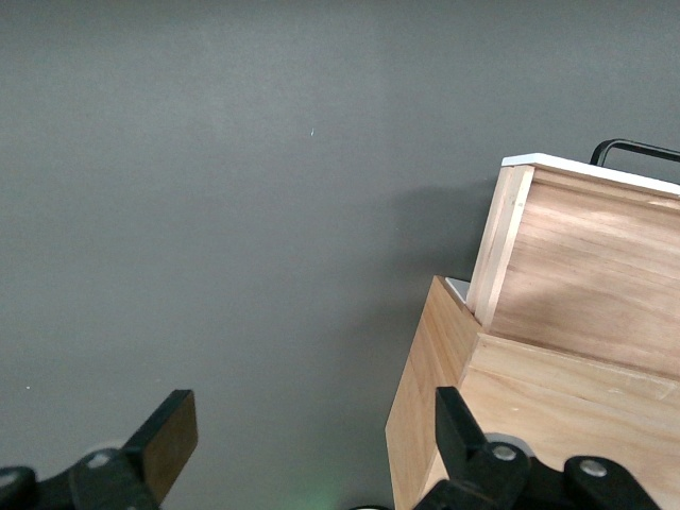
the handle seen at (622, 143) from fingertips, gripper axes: right by 28 centimeters, then up by 15 centimeters, then forward by 24 centimeters
